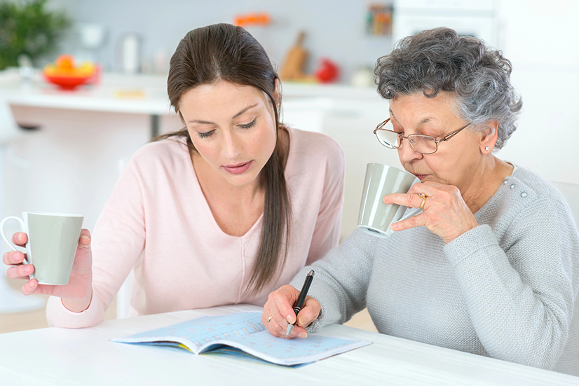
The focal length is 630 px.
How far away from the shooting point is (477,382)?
876mm

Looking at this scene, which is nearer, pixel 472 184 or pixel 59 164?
pixel 472 184

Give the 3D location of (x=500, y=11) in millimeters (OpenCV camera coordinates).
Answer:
(1181, -1018, 3524)

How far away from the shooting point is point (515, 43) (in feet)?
11.2

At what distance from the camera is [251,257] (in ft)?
4.70

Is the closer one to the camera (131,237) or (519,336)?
(519,336)

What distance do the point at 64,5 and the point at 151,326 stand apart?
621cm

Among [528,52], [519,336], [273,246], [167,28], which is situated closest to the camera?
[519,336]

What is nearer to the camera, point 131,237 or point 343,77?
point 131,237

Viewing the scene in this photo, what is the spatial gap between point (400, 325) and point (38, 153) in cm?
302

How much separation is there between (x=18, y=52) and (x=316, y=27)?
3.02 m

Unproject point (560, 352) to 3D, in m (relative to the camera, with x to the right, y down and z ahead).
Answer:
(0.45, 0.27, 1.05)

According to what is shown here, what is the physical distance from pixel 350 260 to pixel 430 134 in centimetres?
35

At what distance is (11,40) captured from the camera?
6020 millimetres

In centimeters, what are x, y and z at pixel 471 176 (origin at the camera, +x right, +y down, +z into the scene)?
(34, -3, 119)

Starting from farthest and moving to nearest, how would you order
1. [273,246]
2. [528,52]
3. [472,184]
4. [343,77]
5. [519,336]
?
[343,77], [528,52], [273,246], [472,184], [519,336]

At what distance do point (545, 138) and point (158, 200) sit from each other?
2.56m

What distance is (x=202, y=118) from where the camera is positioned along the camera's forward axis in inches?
48.7

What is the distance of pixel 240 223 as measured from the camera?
1450 mm

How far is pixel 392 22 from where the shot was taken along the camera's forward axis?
15.5 ft

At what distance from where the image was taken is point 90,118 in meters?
3.43

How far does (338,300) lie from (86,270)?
0.50 meters

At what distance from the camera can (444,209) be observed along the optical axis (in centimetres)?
102
